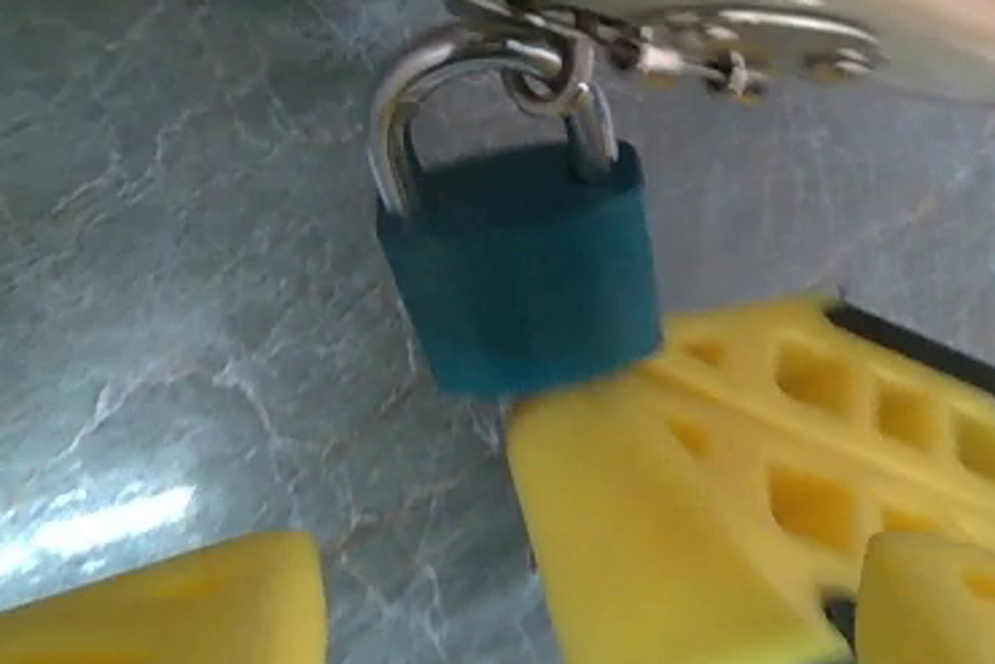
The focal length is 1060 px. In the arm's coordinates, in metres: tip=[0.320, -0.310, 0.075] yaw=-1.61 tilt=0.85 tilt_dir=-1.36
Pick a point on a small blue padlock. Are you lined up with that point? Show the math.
Small blue padlock: pixel (520, 256)
Spot straight below the gripper: (236, 384)
Error right in the image ≈ 0.006 m
Error up in the image ≈ 0.026 m
Image right, in the arm's axes = (cos(yaw), sin(yaw)) = (cos(-1.61), sin(-1.61)) = (-0.039, -0.999)
Image up, in the arm's axes = (-sin(yaw), cos(yaw)) = (0.999, -0.039)
Move = error right × image right + error up × image up = 0.006 × (-0.039, -0.999) + 0.026 × (0.999, -0.039) = (0.026, -0.007) m
Target = tip + move = (0.320, -0.310) + (0.026, -0.007) = (0.346, -0.317) m
Length of the move = √(0.026² + (-0.007)²) = 0.027 m
Lined up (within 0.02 m)? 0.027 ≥ 0.02, so no
